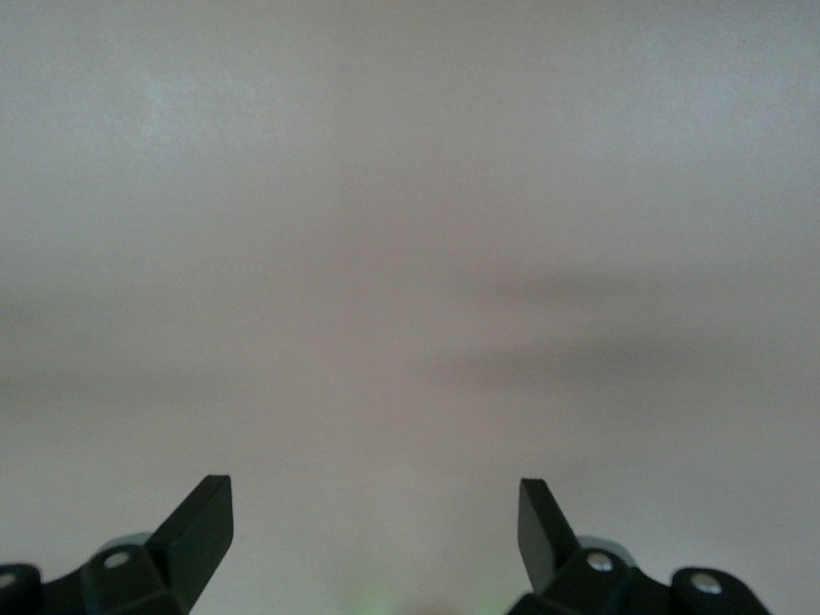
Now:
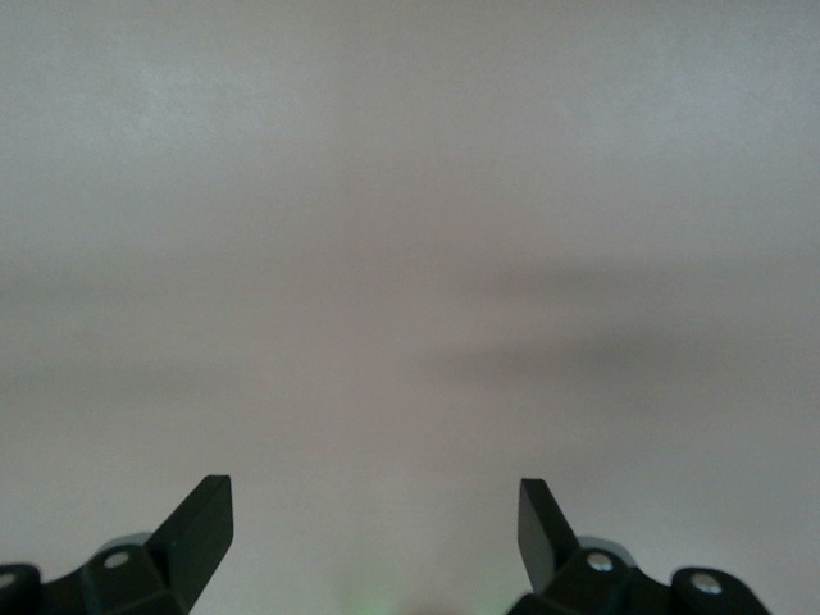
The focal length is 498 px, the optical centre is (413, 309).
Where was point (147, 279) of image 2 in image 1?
[149, 283]
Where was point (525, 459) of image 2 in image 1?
[525, 459]
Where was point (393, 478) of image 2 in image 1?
[392, 479]
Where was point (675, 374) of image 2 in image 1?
[671, 375]
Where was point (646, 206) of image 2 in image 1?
[639, 209]
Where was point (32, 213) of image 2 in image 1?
[36, 218]
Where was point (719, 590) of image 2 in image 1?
on the gripper
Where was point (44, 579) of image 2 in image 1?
on the gripper
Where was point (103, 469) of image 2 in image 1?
[104, 471]
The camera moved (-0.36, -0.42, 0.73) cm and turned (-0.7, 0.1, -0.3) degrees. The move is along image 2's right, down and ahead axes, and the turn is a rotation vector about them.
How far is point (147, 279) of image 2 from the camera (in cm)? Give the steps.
In image 1: (149, 283)
Lens distortion: small
Without the rotation = (149, 283) rotated by (0.7, -0.1, 0.3) degrees = (148, 275)
Parallax in y = 275 - 279 = -4 px, too small to triangulate
Estimated depth ≈ 48.5 cm
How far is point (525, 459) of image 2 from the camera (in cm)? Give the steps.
In image 1: (525, 459)
Lens distortion: small
Without the rotation = (525, 459) rotated by (0.7, -0.1, 0.3) degrees = (523, 453)
Parallax in y = 453 - 459 = -6 px, too small to triangulate
Estimated depth ≈ 56.1 cm
